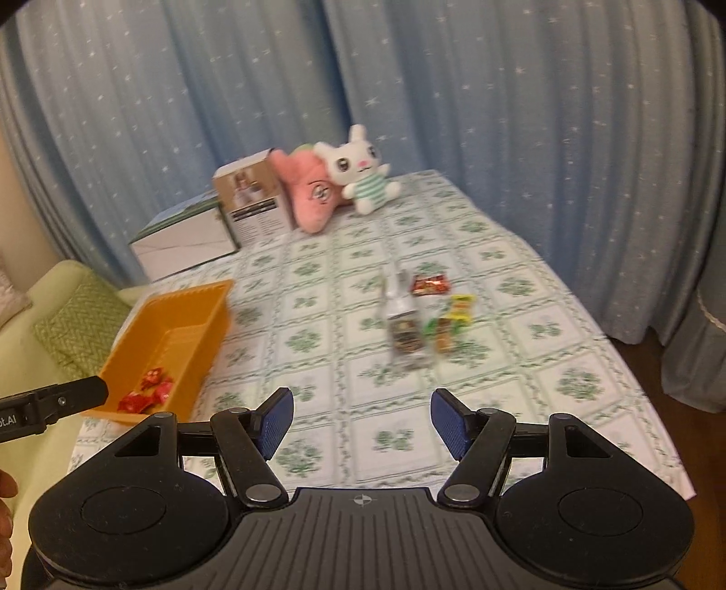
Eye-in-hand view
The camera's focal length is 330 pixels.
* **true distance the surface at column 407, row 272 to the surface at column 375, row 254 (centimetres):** 9.6
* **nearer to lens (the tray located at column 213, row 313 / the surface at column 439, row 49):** tray located at column 213, row 313
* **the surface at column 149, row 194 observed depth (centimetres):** 102.9
